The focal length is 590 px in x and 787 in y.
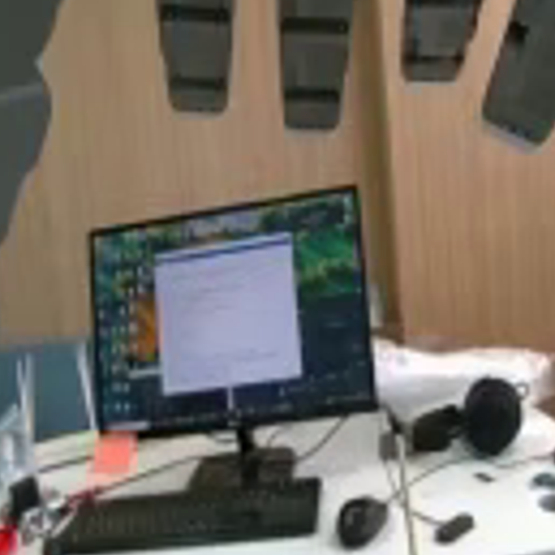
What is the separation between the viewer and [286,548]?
33.38 inches

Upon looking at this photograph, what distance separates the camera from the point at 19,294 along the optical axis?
8.909 ft

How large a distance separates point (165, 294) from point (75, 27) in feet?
6.410

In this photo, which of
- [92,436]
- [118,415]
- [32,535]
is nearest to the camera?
[32,535]

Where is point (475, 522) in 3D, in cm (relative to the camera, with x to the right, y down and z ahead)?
(28.3, 26.5, 83.1)

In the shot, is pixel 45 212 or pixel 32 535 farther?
pixel 45 212

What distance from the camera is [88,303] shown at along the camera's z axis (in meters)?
2.726

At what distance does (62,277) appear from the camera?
2721 millimetres

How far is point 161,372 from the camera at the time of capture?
1124 millimetres

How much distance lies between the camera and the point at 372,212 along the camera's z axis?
2.742m

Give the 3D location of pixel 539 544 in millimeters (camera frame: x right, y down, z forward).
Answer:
(345, 264, 759)

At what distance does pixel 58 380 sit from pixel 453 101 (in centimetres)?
188.9

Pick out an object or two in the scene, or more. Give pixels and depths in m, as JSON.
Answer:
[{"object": "monitor", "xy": [230, 316], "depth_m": 1.112}, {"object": "black keyboard", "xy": [191, 518], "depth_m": 0.948}, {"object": "mouse", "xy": [363, 522], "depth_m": 0.826}]

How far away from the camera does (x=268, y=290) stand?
110.4 cm

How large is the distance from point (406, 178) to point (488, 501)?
1732mm

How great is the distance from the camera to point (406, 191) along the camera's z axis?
2499mm

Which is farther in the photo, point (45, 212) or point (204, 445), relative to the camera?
point (45, 212)

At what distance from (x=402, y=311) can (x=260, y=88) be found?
101.1cm
